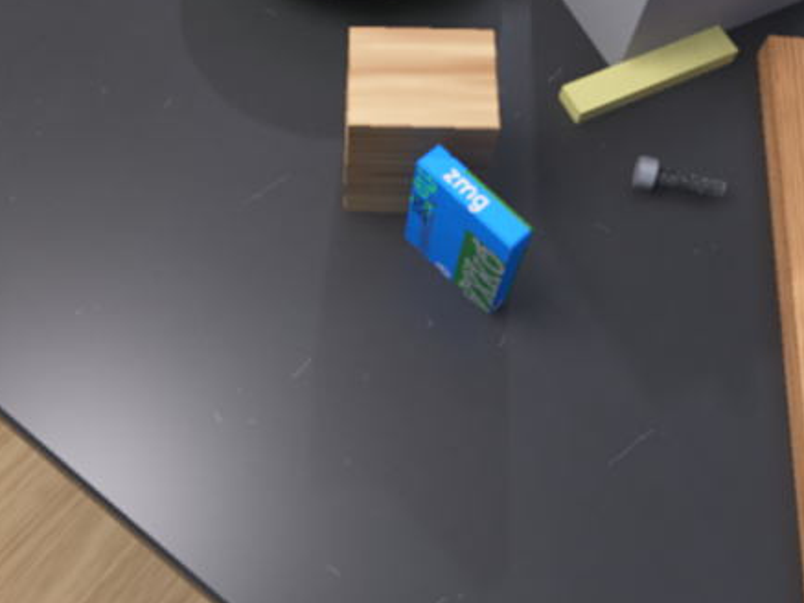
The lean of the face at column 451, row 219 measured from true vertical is 0 deg.
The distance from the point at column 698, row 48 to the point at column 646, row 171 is 2.4 in.
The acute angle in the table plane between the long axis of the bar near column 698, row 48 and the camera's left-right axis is 26 deg.
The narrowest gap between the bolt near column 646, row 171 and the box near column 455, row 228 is 2.5 in.
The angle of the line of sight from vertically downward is 24 deg.
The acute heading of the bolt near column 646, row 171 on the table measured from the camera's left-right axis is 13 deg.
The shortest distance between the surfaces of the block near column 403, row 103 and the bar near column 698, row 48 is 1.4 in.
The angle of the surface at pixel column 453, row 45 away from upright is 90 deg.
